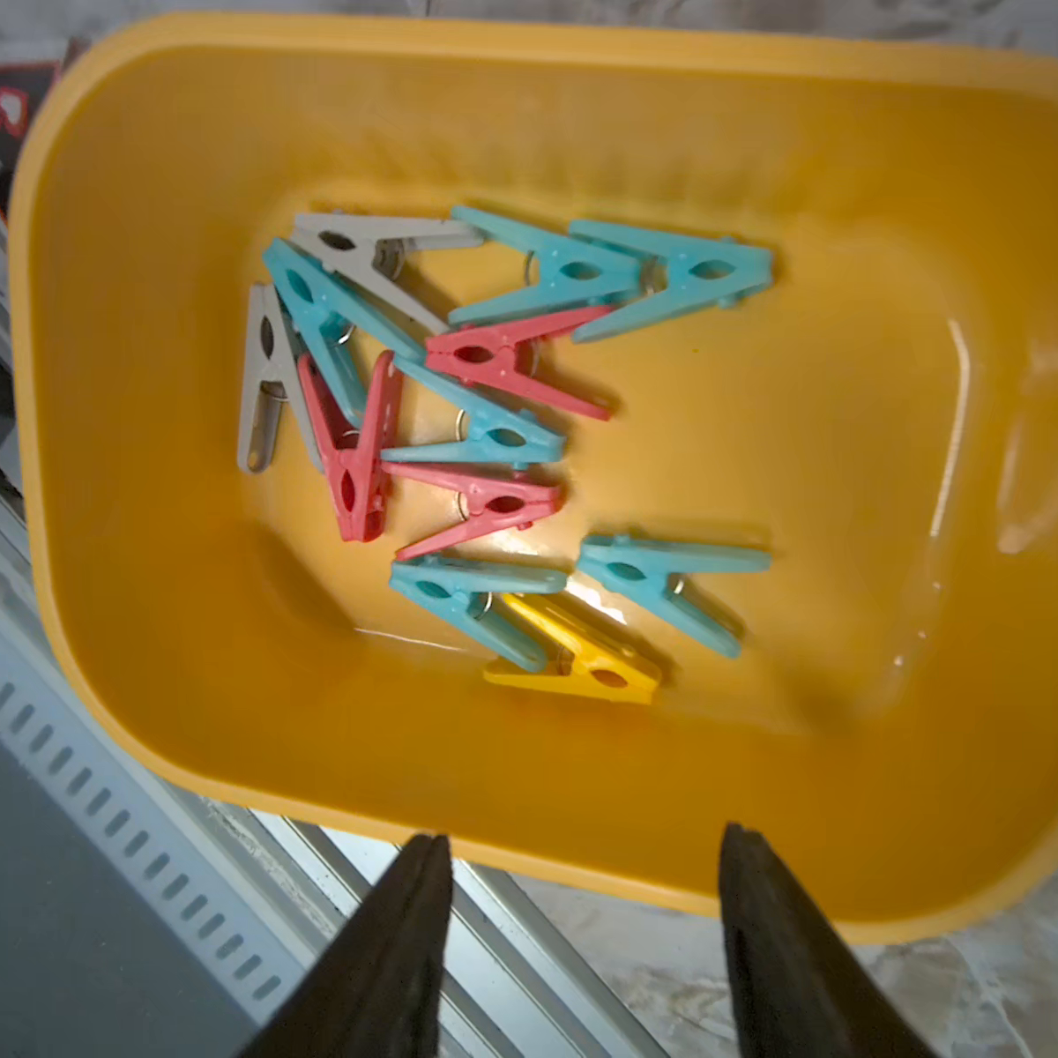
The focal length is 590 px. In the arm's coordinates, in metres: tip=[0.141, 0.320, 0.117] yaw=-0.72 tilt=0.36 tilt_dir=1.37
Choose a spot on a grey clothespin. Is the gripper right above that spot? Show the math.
Grey clothespin: at (350, 244)
Where the gripper would land: (646, 649)
Offset right in the picture ≈ -0.090 m
Offset up in the picture ≈ 0.114 m
Picture right, in the arm's axes = (cos(yaw), sin(yaw)) = (cos(-0.72), sin(-0.72)) = (0.752, -0.659)
Picture up, in the arm's axes = (-sin(yaw), cos(yaw)) = (0.659, 0.752)
Move = offset right * picture right + offset up * picture up = -0.090 * (0.752, -0.659) + 0.114 * (0.659, 0.752) = (0.007, 0.145) m
New position = tip + move = (0.141, 0.320) + (0.007, 0.145) = (0.148, 0.465) m
Length of the move = sqrt(0.007^2 + 0.145^2) = 0.145 m
Lined up (within 0.02 m)? 0.145 >= 0.02, so no
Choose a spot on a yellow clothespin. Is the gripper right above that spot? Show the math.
Yellow clothespin: at (603, 666)
Where the gripper would land: (646, 649)
Offset right in the picture ≈ -0.012 m
Offset up in the picture ≈ -0.004 m
Picture right, in the arm's axes = (cos(yaw), sin(yaw)) = (cos(-0.72), sin(-0.72)) = (0.752, -0.659)
Picture up, in the arm's axes = (-sin(yaw), cos(yaw)) = (0.659, 0.752)
Move = offset right * picture right + offset up * picture up = -0.012 * (0.752, -0.659) + (-0.004) * (0.659, 0.752) = (-0.012, 0.005) m
New position = tip + move = (0.141, 0.320) + (-0.012, 0.005) = (0.129, 0.325) m
Length of the move = sqrt((-0.012)^2 + 0.005^2) = 0.013 m
Lined up (within 0.02 m)? 0.013 < 0.02, so yes
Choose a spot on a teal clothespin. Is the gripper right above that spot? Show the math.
Teal clothespin: at (450, 585)
Where the gripper would land: (646, 649)
Offset right in the picture ≈ -0.060 m
Offset up in the picture ≈ 0.019 m
Picture right, in the arm's axes = (cos(yaw), sin(yaw)) = (cos(-0.72), sin(-0.72)) = (0.752, -0.659)
Picture up, in the arm's axes = (-sin(yaw), cos(yaw)) = (0.659, 0.752)
Move = offset right * picture right + offset up * picture up = -0.060 * (0.752, -0.659) + 0.019 * (0.659, 0.752) = (-0.033, 0.054) m
New position = tip + move = (0.141, 0.320) + (-0.033, 0.054) = (0.108, 0.374) m
Length of the move = sqrt((-0.033)^2 + 0.054^2) = 0.063 m
Lined up (within 0.02 m)? 0.063 >= 0.02, so no
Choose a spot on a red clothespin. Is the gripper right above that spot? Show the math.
Red clothespin: at (480, 354)
Where the gripper would land: (646, 649)
Offset right in the picture ≈ -0.051 m
Offset up in the picture ≈ 0.084 m
Picture right, in the arm's axes = (cos(yaw), sin(yaw)) = (cos(-0.72), sin(-0.72)) = (0.752, -0.659)
Picture up, in the arm's axes = (-sin(yaw), cos(yaw)) = (0.659, 0.752)
Move = offset right * picture right + offset up * picture up = -0.051 * (0.752, -0.659) + 0.084 * (0.659, 0.752) = (0.017, 0.097) m
New position = tip + move = (0.141, 0.320) + (0.017, 0.097) = (0.158, 0.417) m
Length of the move = sqrt(0.017^2 + 0.097^2) = 0.098 m
Lined up (within 0.02 m)? 0.098 >= 0.02, so no
